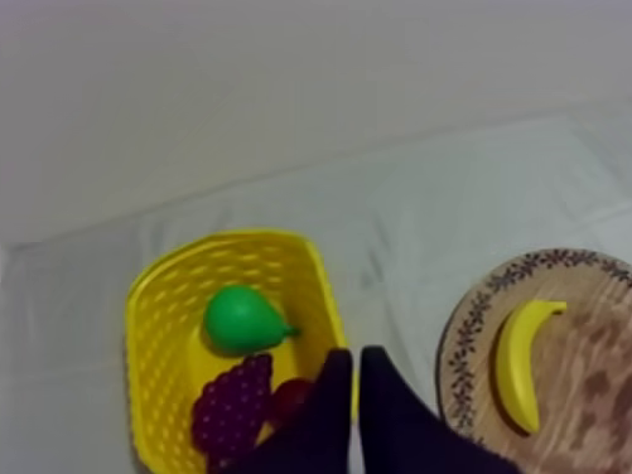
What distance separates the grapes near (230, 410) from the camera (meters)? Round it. 0.44 m.
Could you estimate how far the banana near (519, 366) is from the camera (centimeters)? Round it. 43 cm.
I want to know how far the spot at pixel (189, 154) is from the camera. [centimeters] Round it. 64 cm.
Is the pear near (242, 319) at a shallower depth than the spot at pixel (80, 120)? Yes.
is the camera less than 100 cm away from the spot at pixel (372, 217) Yes.
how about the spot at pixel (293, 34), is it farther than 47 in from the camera No.
